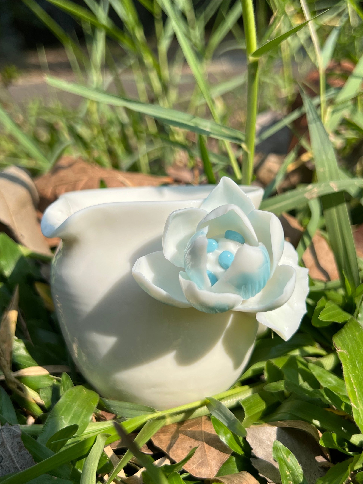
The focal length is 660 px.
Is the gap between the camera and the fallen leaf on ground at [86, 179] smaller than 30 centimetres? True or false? false
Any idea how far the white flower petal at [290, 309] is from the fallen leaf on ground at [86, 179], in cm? 18.3
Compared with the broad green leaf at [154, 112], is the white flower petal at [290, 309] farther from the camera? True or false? false
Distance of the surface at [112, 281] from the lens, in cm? 25.1
